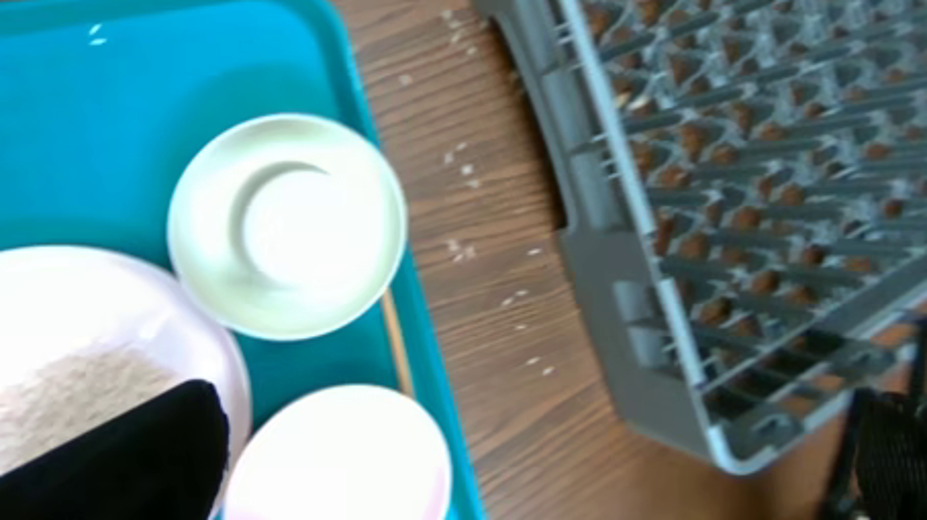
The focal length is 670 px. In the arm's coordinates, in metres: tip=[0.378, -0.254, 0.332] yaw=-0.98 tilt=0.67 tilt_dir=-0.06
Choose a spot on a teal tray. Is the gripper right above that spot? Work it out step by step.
Teal tray: at (64, 92)
Going straight down, the gripper lands at: (322, 278)
Gap right in the picture ≈ -0.125 m
Gap up in the picture ≈ 0.094 m
Picture right, in the arm's axes = (cos(yaw), sin(yaw)) = (cos(-0.98), sin(-0.98)) = (0.557, -0.830)
Picture up, in the arm's axes = (-sin(yaw), cos(yaw)) = (0.830, 0.557)
Move = gap right · picture right + gap up · picture up = -0.125 · (0.557, -0.830) + 0.094 · (0.830, 0.557) = (0.008, 0.156) m
New position = tip + move = (0.378, -0.254) + (0.008, 0.156) = (0.386, -0.098) m
Length of the move = √(0.008² + 0.156²) = 0.156 m
Lined up (within 0.02 m)? 0.156 ≥ 0.02, so no
